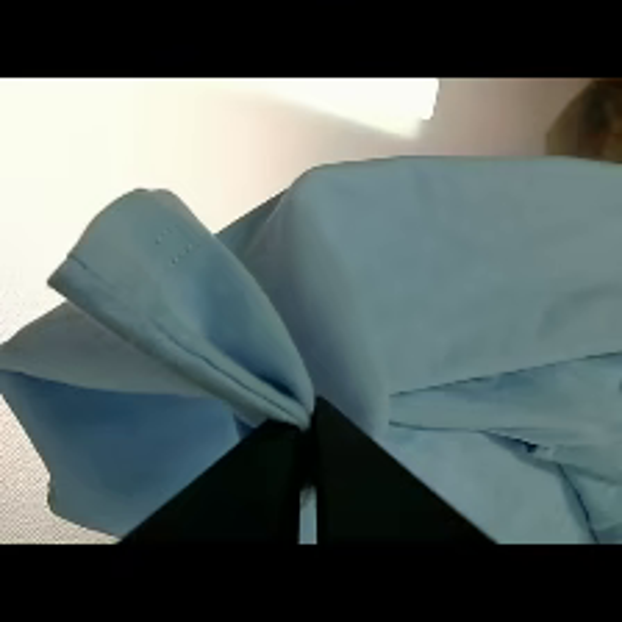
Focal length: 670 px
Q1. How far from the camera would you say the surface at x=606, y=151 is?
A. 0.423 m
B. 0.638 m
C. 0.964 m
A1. A. 0.423 m

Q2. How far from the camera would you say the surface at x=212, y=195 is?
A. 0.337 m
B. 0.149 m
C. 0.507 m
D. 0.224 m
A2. A. 0.337 m

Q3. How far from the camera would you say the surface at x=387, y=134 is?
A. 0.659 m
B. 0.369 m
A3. B. 0.369 m

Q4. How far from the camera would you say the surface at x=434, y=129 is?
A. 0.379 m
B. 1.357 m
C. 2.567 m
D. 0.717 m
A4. A. 0.379 m

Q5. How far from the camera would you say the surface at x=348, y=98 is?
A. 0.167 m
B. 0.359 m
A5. B. 0.359 m

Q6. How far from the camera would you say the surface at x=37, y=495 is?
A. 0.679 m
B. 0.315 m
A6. B. 0.315 m

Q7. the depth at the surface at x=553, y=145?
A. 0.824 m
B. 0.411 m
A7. B. 0.411 m

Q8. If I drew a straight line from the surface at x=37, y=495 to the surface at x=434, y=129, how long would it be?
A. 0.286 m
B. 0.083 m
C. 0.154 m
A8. A. 0.286 m

